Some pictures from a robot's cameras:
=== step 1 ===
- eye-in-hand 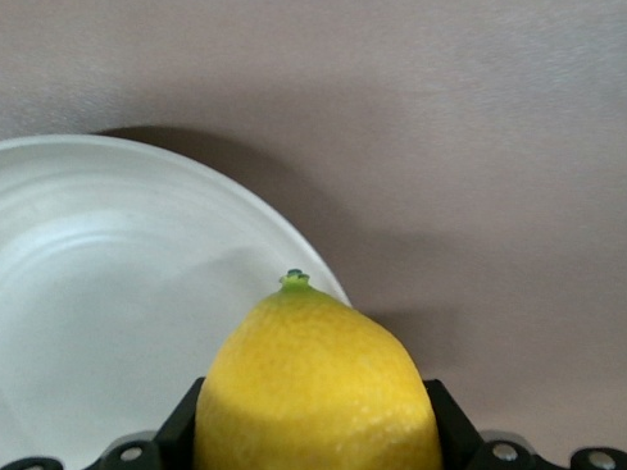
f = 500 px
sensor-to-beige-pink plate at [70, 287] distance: 18.9 centimeters
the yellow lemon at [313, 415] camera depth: 11.8 centimeters
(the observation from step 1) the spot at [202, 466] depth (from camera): 12.5 centimeters
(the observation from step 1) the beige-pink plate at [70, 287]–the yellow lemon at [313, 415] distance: 11.6 centimeters
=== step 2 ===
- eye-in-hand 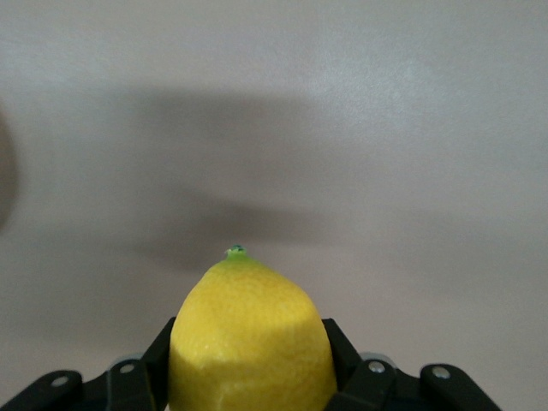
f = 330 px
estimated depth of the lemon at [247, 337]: 11.1 centimeters
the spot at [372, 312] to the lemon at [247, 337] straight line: 23.5 centimeters
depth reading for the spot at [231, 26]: 24.8 centimeters
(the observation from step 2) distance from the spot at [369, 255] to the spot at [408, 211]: 5.2 centimeters
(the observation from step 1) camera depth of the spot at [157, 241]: 18.5 centimeters
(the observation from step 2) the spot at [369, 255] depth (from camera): 29.9 centimeters
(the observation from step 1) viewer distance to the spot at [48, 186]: 17.2 centimeters
